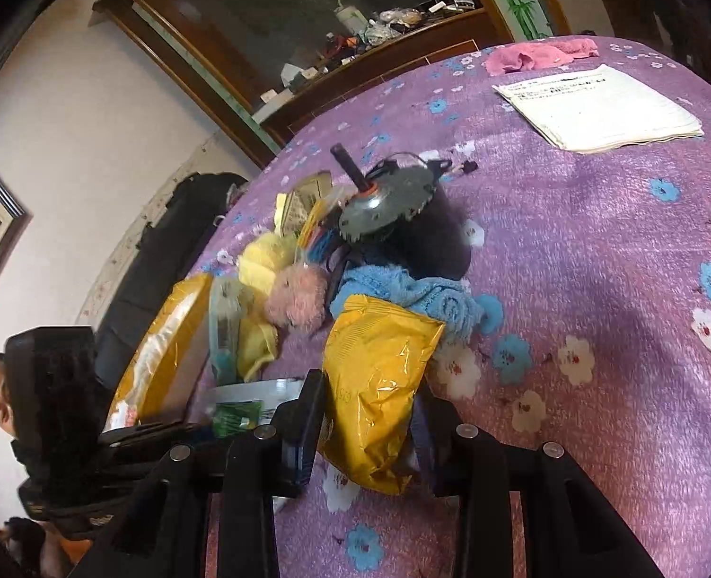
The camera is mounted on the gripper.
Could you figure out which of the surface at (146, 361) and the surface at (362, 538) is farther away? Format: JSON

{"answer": "surface at (146, 361)"}

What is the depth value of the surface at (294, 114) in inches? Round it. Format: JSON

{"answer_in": 47}

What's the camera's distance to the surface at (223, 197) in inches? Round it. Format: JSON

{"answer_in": 51}

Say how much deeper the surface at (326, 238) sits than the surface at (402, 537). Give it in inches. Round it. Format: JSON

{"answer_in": 3}

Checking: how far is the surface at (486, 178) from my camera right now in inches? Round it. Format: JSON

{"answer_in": 7}

